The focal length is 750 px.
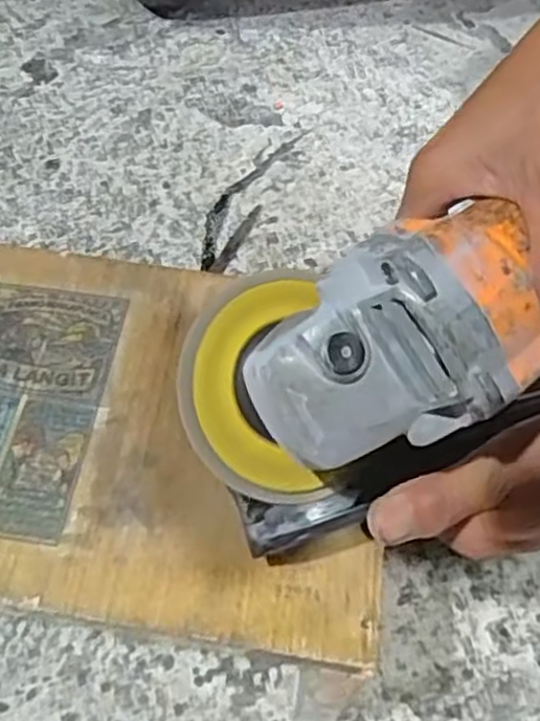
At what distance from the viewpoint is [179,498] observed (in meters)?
0.356

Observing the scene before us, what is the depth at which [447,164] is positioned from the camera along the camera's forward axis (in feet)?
0.935

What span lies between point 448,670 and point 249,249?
0.343 meters

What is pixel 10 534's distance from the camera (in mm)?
345

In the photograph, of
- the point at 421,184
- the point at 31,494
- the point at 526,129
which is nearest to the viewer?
the point at 526,129

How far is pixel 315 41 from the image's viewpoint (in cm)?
80.5

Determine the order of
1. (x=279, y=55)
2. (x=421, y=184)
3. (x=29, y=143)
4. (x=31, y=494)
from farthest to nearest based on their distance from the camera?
(x=279, y=55)
(x=29, y=143)
(x=31, y=494)
(x=421, y=184)

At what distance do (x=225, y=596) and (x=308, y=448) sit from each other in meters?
0.094

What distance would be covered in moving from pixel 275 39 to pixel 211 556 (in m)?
0.643

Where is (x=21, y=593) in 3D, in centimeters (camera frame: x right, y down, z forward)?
(-10.3, 9.1, 33.3)

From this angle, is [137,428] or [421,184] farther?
[137,428]

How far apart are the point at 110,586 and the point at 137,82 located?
58.2cm

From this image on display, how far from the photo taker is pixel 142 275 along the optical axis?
0.411m

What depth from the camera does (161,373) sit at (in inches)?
15.14

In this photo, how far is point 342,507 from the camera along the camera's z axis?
13.10 inches

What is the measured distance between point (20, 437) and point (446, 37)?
687 millimetres

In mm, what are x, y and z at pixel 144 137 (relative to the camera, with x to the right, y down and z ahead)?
(-127, -227, 725)

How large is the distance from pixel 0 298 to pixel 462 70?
60.4 cm

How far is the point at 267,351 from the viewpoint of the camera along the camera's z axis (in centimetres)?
27.5

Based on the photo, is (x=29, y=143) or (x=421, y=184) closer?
(x=421, y=184)

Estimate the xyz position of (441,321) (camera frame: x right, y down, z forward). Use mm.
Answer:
(56, -15, 248)

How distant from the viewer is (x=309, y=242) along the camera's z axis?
26.27 inches

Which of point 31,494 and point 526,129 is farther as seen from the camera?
point 31,494
